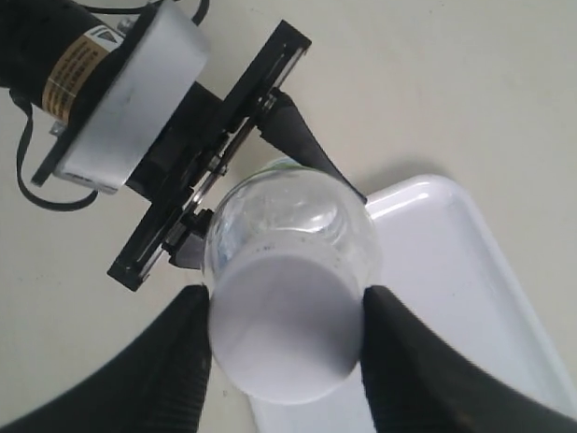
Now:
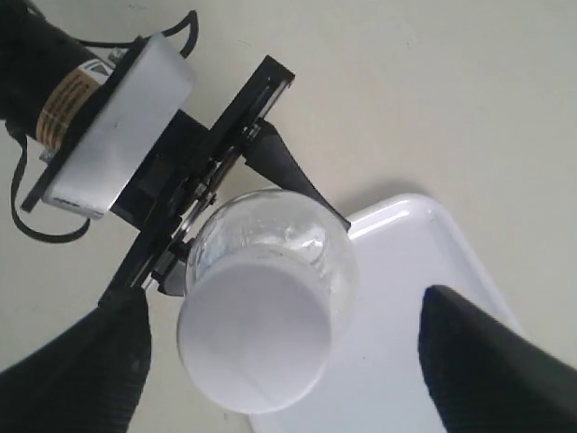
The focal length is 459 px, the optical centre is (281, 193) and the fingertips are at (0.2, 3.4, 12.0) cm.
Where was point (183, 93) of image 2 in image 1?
[198, 65]
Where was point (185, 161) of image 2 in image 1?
[198, 133]
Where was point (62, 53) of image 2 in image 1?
[66, 19]
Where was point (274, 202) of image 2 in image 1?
[295, 182]
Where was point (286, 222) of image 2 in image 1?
[307, 203]
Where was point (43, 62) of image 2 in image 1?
[47, 29]
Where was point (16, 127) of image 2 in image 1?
[21, 96]
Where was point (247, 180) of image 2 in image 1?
[259, 154]
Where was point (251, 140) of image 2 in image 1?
[266, 112]
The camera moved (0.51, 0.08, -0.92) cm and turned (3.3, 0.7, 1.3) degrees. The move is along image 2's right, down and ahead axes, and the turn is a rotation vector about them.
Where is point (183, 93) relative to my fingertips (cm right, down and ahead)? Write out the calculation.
Match in image 1: (198, 65)
Lens distortion: small
With the camera's turn undone = (198, 65) rotated by (-3.3, -0.7, -1.3) degrees = (191, 95)
Disparity in x = 191 − 183 = 8 px, too small to triangulate
Depth by eye ≈ 17.4 cm
Right of the camera = (x − centre x) × depth ÷ focal length = (183 − 281) × 17.4 ÷ 459 = -3.7 cm
Down from the camera = (y − centre y) × depth ÷ focal length = (93 − 193) × 17.4 ÷ 459 = -3.8 cm
Offset = (right, down, depth) − fingertips = (-3.7, -3.8, 17.4) − (0.2, 3.4, 12.0) = (-3.9, -7.2, 5.4) cm
Would closing now pinch that exact spot? no
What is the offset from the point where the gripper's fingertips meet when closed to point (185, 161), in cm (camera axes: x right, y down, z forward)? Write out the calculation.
Match in image 1: (198, 133)
Lens distortion: small
With the camera's turn undone = (198, 133) rotated by (-3.3, -0.7, -1.3) degrees = (192, 162)
Disparity in x = 192 − 185 = 7 px, too small to triangulate
Depth by eye ≈ 22.9 cm
Right of the camera = (x − centre x) × depth ÷ focal length = (185 − 281) × 22.9 ÷ 459 = -4.8 cm
Down from the camera = (y − centre y) × depth ÷ focal length = (161 − 193) × 22.9 ÷ 459 = -1.6 cm
Offset = (right, down, depth) − fingertips = (-4.8, -1.6, 22.9) − (0.2, 3.4, 12.0) = (-5.0, -5.0, 10.9) cm
Would closing now pinch that exact spot? no
